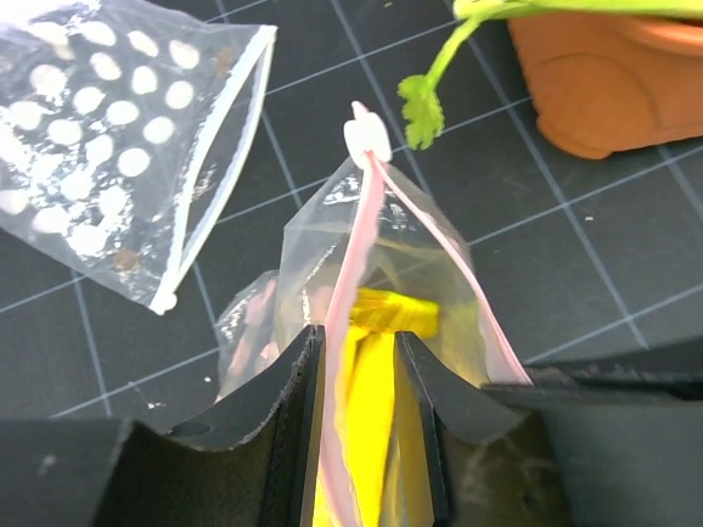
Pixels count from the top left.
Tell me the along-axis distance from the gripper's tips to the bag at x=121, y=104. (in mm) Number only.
348

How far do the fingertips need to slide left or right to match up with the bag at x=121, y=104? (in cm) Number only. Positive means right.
-23

